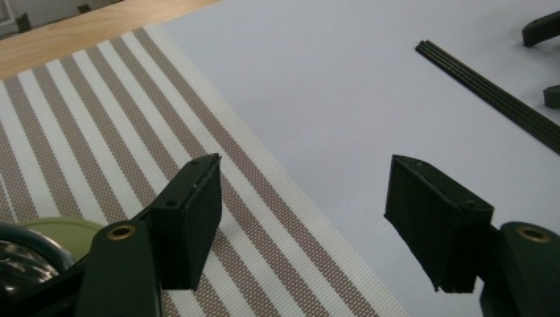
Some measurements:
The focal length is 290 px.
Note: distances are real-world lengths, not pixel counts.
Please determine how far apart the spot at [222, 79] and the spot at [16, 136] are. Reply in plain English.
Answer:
My estimate is 6.4 in.
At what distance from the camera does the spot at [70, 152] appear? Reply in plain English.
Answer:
It's 8.2 in away.
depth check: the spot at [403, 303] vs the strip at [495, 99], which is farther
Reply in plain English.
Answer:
The strip at [495, 99] is the more distant one.
